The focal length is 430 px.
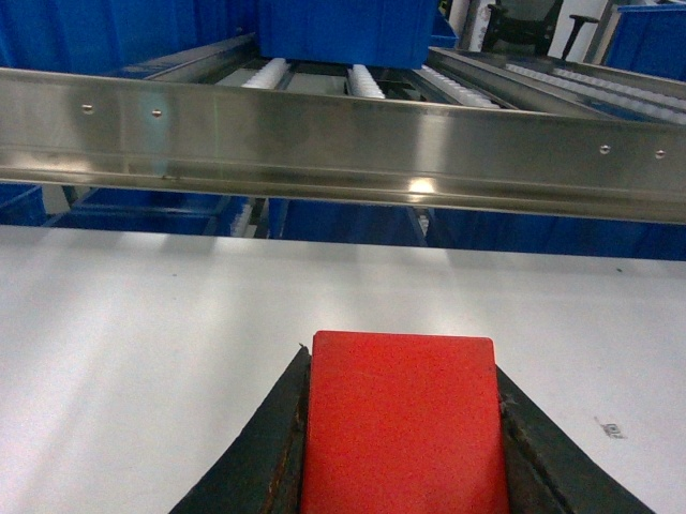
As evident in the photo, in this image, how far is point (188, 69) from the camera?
512mm

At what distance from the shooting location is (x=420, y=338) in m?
0.084

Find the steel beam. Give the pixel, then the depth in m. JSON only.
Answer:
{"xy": [343, 145], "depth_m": 0.397}

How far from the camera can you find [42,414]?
315mm

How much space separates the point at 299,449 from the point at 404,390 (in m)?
0.021

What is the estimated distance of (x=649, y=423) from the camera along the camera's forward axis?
1.186 feet

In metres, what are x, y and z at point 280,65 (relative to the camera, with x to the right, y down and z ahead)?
(-0.123, -0.343, 0.732)

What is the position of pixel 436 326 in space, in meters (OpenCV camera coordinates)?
(0.083, 0.059, 0.425)

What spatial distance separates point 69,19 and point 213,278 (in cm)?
25.8

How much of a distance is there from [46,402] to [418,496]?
35.4 centimetres

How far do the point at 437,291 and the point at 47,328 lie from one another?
1.215ft

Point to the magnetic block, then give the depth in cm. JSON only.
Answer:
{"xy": [402, 423], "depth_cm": 7.7}

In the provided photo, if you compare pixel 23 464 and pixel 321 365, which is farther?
pixel 23 464

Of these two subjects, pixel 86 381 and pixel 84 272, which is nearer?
pixel 86 381

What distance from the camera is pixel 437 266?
19.59 inches

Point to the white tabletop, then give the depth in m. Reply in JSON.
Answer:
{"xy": [140, 354], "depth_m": 0.363}

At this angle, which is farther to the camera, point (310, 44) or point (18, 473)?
point (310, 44)

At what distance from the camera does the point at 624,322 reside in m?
0.455

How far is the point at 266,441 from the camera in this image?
0.068 meters

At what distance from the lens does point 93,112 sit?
367 millimetres
